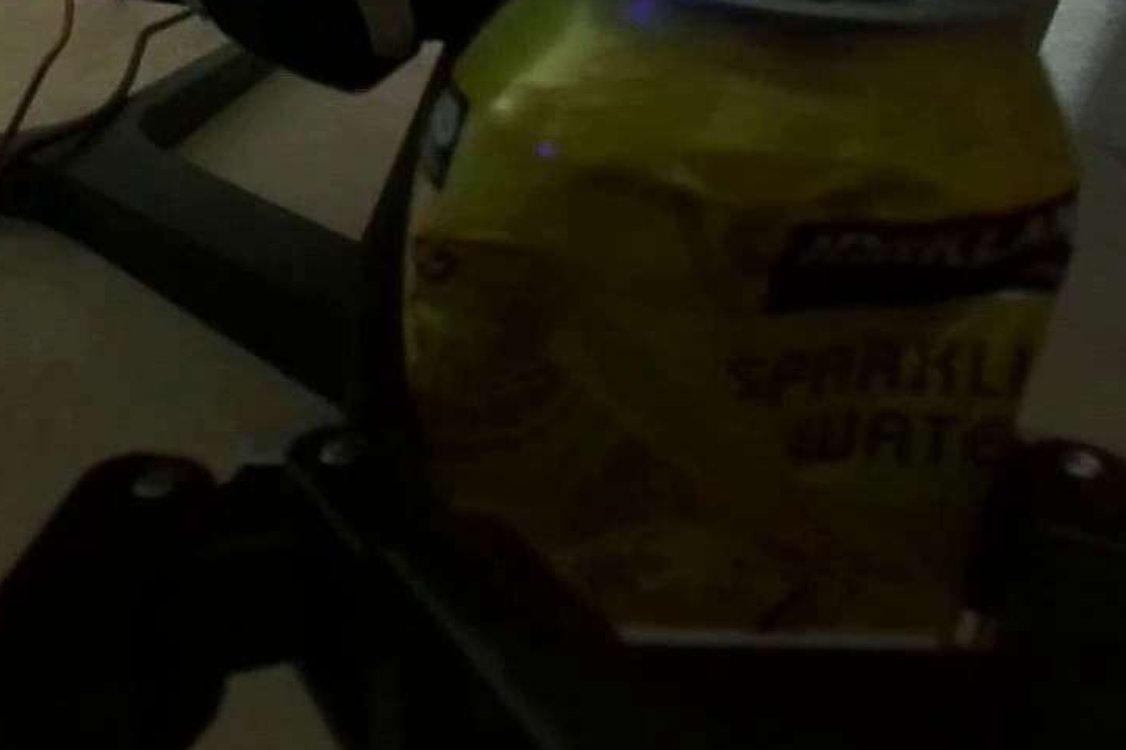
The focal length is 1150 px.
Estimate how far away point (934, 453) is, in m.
0.123
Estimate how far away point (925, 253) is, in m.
0.111
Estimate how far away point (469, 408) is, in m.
0.128
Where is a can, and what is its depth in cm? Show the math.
Position in the image: (746, 202)
Endpoints: (408, 245), (1048, 309)
Span in the image = √((1048 - 408)² + (309 - 245)²) = 643 px
True span ≈ 6.6 cm
Distance = focal length × true span / span in the image = 1150 × 6.6 / 643 = 11.8 cm
